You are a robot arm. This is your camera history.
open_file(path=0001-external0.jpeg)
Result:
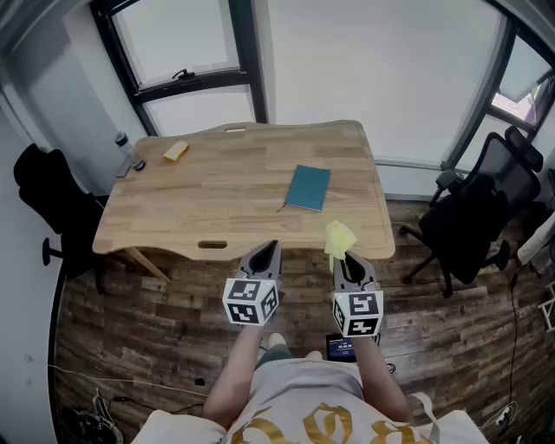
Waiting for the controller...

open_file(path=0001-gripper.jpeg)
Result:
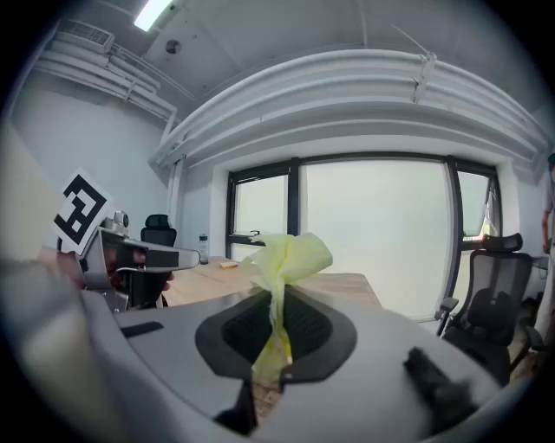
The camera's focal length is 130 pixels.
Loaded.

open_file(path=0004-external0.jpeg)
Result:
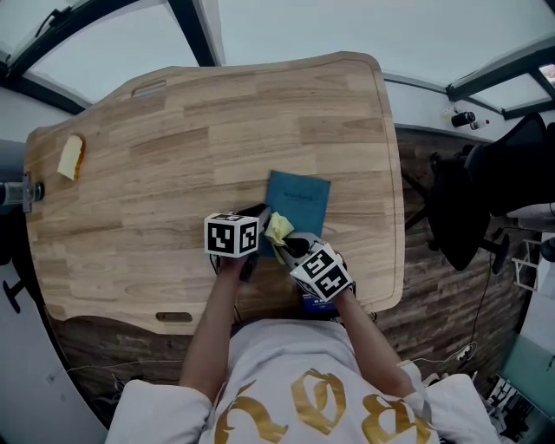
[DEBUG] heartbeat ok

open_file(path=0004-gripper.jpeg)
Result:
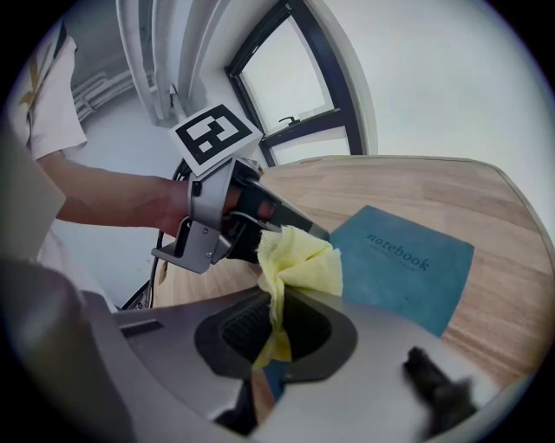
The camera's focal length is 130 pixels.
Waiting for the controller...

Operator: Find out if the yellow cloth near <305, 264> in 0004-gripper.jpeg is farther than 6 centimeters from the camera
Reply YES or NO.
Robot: YES
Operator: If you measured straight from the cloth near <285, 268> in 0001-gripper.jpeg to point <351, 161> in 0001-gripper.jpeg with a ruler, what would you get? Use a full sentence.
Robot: Taking depth into account, the cloth near <285, 268> in 0001-gripper.jpeg and point <351, 161> in 0001-gripper.jpeg are 141.7 centimeters apart.
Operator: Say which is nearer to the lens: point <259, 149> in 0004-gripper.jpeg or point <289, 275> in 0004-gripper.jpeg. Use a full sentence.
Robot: Between point <259, 149> in 0004-gripper.jpeg and point <289, 275> in 0004-gripper.jpeg, the lens is nearest to point <289, 275> in 0004-gripper.jpeg.
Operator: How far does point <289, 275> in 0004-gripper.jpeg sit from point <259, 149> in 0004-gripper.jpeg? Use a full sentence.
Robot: Point <259, 149> in 0004-gripper.jpeg and point <289, 275> in 0004-gripper.jpeg sit about 138.9 centimeters from each other.
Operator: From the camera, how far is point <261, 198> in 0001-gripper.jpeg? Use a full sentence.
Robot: The estimated depth of point <261, 198> in 0001-gripper.jpeg from the camera is 155.1 centimeters.
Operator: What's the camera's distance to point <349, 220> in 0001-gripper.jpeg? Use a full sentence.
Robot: The distance from the camera to point <349, 220> in 0001-gripper.jpeg is 115.3 centimeters.
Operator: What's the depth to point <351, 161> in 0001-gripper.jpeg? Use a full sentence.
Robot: Point <351, 161> in 0001-gripper.jpeg is at a depth of 114.8 centimeters.
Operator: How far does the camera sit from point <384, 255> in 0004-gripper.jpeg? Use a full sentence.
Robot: Looking through the camera, point <384, 255> in 0004-gripper.jpeg is about 10.7 centimeters away.
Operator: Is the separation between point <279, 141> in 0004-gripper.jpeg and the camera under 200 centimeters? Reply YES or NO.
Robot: YES
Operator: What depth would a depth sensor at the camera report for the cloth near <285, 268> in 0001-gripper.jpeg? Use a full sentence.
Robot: The camera sees the cloth near <285, 268> in 0001-gripper.jpeg at a depth of 10.5 centimeters.
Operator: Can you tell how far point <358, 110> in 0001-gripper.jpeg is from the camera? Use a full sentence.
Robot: Point <358, 110> in 0001-gripper.jpeg appears at a camera distance of 78.3 centimeters.
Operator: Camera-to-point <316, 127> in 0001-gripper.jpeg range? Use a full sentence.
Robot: Point <316, 127> in 0001-gripper.jpeg appears at a camera distance of 95.8 centimeters.
